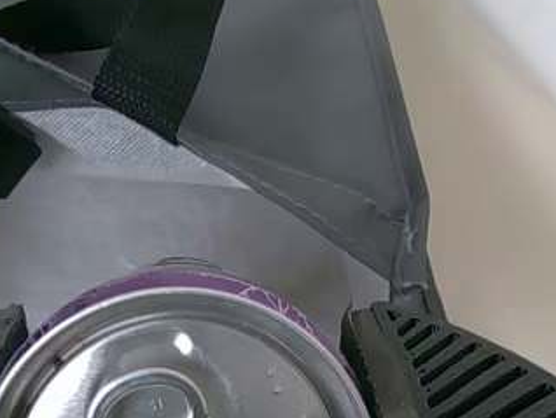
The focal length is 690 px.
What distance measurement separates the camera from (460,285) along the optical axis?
423 millimetres

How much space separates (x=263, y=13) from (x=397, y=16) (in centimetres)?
25.9

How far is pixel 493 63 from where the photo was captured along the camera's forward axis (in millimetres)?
513

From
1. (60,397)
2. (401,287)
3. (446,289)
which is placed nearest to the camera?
(60,397)

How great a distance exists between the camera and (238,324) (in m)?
0.10

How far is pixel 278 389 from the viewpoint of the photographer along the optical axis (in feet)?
0.31

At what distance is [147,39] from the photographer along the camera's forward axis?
20.1cm

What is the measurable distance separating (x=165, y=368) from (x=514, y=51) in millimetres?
463

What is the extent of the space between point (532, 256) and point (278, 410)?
373mm

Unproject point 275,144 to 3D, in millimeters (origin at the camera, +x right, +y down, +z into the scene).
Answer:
(-1, -22, 243)

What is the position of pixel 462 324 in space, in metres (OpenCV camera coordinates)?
(0.109, 0.069, 0.410)

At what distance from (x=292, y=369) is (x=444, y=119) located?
421 millimetres

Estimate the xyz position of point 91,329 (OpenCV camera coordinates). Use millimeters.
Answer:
(-25, 16, 92)

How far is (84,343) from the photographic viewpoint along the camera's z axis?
0.09 meters

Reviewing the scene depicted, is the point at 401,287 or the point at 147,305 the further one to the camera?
the point at 401,287

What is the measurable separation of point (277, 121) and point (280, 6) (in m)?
0.08

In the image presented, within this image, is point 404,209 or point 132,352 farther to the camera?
point 404,209

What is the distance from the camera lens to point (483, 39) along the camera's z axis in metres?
0.52

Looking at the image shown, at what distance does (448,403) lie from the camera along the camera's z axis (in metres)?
0.09

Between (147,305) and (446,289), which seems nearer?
(147,305)

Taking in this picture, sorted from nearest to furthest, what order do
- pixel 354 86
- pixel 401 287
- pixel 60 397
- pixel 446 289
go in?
pixel 60 397 < pixel 401 287 < pixel 354 86 < pixel 446 289

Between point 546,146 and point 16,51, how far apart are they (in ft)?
1.23

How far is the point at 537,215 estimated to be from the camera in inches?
17.56
